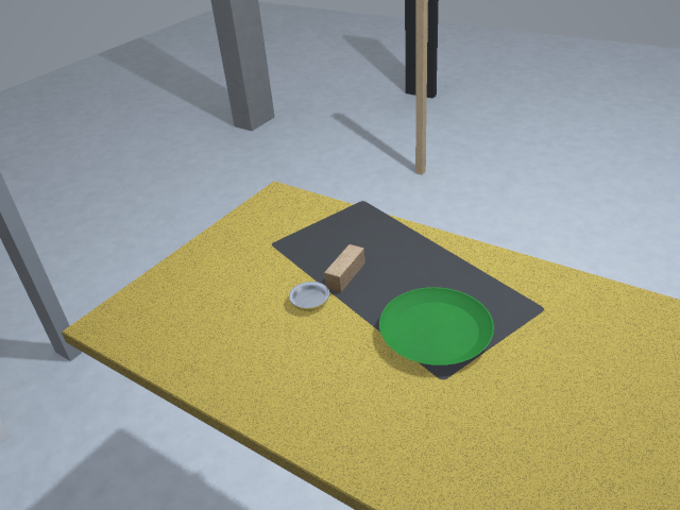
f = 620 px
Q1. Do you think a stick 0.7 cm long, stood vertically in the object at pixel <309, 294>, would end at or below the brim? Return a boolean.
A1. True

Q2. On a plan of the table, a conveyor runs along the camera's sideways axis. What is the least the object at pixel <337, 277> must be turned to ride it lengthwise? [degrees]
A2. About 61 degrees

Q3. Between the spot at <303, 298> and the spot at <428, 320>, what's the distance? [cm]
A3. About 23.9 cm

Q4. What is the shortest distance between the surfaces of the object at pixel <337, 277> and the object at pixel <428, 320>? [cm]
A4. About 10.6 cm

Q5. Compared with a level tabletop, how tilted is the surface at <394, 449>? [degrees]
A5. About 0 degrees

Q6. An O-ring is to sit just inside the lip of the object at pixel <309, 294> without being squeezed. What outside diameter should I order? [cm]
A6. About 7.1 cm

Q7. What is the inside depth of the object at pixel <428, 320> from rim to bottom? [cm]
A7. About 1.5 cm

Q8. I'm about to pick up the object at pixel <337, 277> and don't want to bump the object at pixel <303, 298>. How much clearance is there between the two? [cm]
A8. About 0.7 cm

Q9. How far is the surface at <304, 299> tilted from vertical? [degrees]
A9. About 90 degrees

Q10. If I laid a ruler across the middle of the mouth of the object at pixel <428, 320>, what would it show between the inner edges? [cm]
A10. About 18.8 cm

